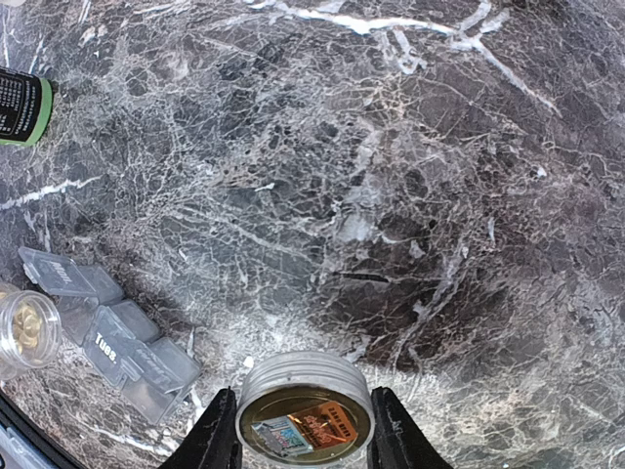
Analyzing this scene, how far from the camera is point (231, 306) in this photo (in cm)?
14.2

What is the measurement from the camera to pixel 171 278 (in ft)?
0.489

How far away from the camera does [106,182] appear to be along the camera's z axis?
0.511 feet

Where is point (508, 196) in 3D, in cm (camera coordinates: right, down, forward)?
(7.8, -1.4, 11.0)

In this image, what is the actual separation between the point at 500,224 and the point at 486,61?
0.065m

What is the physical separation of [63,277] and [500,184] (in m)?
0.181

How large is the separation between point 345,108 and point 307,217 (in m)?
0.045

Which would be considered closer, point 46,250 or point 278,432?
point 278,432

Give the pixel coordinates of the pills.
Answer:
(23,330)

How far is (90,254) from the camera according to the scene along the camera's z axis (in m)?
0.163

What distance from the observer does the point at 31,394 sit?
8.07 inches

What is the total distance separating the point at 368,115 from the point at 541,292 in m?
0.098

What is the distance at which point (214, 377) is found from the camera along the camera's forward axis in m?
0.148

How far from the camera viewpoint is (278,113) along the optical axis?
0.129m

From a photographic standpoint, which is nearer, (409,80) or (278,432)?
(278,432)

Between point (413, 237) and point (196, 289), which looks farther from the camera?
point (196, 289)

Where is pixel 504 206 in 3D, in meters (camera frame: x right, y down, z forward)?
(0.076, -0.011, 0.111)

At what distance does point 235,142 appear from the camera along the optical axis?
135mm

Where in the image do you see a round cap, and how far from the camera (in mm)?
(306,419), 84 mm
